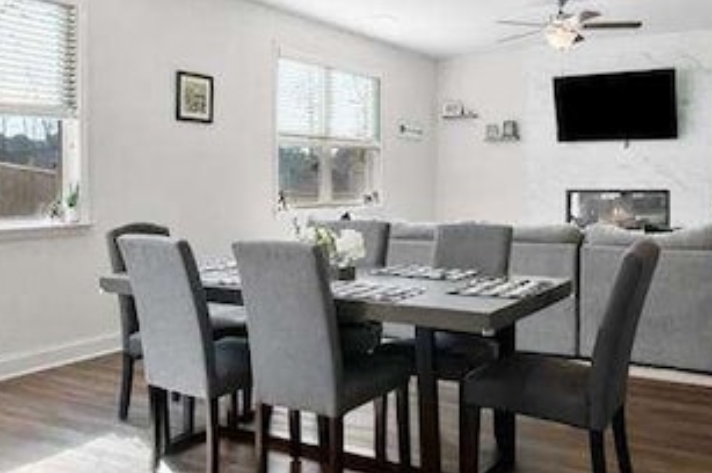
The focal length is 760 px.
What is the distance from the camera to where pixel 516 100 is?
344 inches

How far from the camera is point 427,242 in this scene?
16.3 feet

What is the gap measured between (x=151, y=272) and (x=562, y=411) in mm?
1560

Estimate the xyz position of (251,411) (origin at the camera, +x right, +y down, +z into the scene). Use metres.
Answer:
(-0.52, 0.86, 3.84)

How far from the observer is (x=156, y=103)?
5387 millimetres

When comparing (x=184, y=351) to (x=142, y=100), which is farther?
(x=142, y=100)

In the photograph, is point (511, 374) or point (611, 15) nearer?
point (511, 374)

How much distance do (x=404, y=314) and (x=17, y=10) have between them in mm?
3360

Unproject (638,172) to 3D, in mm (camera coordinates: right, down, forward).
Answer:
(3000, -684, 7930)

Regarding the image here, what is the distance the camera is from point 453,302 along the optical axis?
2647mm

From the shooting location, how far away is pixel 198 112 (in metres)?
5.73

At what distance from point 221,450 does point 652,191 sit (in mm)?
6013

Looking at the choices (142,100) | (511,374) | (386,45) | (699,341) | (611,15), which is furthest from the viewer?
(386,45)

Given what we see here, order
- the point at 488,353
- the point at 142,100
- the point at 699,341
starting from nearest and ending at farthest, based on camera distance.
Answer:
the point at 488,353 < the point at 699,341 < the point at 142,100

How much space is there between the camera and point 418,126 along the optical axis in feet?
29.1

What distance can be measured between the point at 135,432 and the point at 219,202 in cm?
270

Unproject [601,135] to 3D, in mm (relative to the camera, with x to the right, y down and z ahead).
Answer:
(2663, -1100, 8086)

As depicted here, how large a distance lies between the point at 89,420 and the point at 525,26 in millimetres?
5452

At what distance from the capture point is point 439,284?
123 inches

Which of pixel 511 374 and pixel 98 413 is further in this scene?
pixel 98 413

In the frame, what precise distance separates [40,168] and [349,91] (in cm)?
364

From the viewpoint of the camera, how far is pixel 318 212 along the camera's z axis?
712cm

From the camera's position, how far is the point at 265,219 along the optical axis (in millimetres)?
6502
